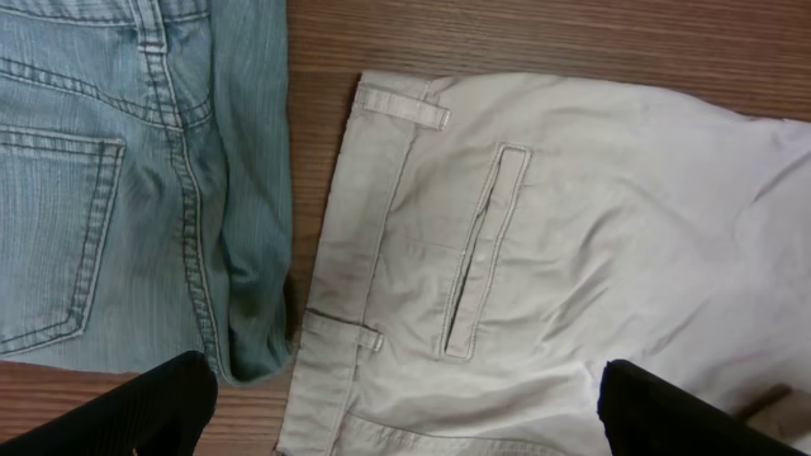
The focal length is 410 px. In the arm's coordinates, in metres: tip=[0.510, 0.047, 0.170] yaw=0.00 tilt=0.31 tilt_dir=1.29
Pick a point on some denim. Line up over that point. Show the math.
Denim: pixel (145, 166)
Where the gripper would land: (381, 239)
Offset right in the picture ≈ -0.128 m
Offset up in the picture ≈ 0.046 m
Picture right, in the arm's axes = (cos(yaw), sin(yaw)) = (cos(0.00), sin(0.00)) = (1.000, 0.000)
Picture up, in the arm's axes = (-sin(yaw), cos(yaw)) = (0.000, 1.000)
Move = offset right × picture right + offset up × picture up = -0.128 × (1.000, 0.000) + 0.046 × (0.000, 1.000) = (-0.128, 0.046) m
New position = tip + move = (0.510, 0.047) + (-0.128, 0.046) = (0.382, 0.093) m
Length of the move = √((-0.128)² + 0.046²) = 0.136 m
Lined up already (within 0.02 m)? 0.136 ≥ 0.02, so no
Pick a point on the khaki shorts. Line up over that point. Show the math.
Khaki shorts: pixel (567, 222)
Where the gripper would land: (381, 239)
Offset right in the picture ≈ 0.124 m
Offset up in the picture ≈ 0.011 m
Picture right, in the arm's axes = (cos(yaw), sin(yaw)) = (cos(0.00), sin(0.00)) = (1.000, 0.000)
Picture up, in the arm's axes = (-sin(yaw), cos(yaw)) = (0.000, 1.000)
Move = offset right × picture right + offset up × picture up = 0.124 × (1.000, 0.000) + 0.011 × (0.000, 1.000) = (0.124, 0.011) m
New position = tip + move = (0.510, 0.047) + (0.124, 0.011) = (0.634, 0.058) m
Length of the move = √(0.124² + 0.011²) = 0.124 m
Lined up already (within 0.02 m)? 0.124 ≥ 0.02, so no
